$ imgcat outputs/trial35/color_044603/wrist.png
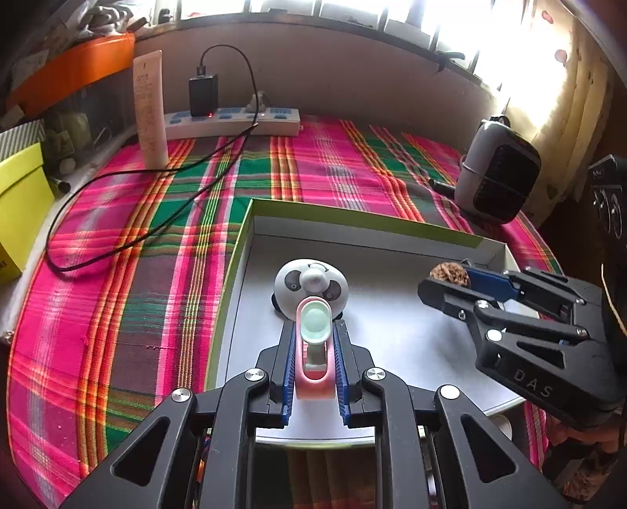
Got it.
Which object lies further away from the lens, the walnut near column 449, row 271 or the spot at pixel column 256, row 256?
the spot at pixel column 256, row 256
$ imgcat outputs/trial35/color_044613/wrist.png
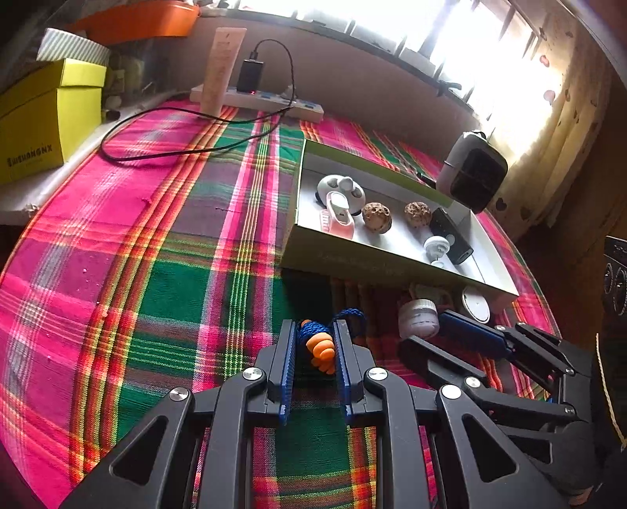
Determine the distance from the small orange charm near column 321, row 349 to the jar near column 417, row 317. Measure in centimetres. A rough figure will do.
7 cm
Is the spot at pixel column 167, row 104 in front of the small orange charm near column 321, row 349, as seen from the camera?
no
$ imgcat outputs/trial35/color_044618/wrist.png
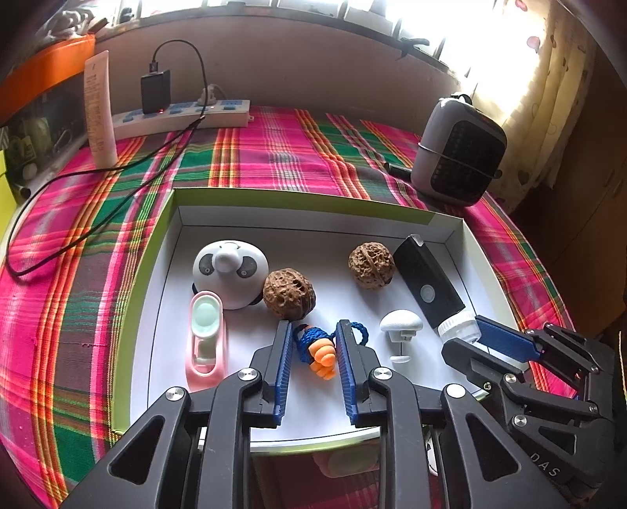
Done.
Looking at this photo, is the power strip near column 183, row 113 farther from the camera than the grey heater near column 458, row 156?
yes
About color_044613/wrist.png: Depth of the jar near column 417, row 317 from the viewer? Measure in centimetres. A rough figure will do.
14 cm
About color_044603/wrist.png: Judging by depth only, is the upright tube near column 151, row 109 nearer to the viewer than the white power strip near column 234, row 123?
yes
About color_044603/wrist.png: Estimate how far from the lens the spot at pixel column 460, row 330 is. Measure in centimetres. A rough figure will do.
16 cm
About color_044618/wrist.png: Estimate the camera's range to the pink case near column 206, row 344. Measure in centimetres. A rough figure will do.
10 cm
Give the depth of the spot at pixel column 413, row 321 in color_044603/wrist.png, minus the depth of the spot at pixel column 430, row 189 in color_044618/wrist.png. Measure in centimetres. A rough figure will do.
-10 cm
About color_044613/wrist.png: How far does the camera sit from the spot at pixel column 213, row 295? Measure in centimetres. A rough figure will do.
13 cm
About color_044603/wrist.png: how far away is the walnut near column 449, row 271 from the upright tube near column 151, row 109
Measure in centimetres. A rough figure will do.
32 cm
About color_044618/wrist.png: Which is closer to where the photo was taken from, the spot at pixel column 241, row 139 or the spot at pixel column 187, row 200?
the spot at pixel column 187, row 200
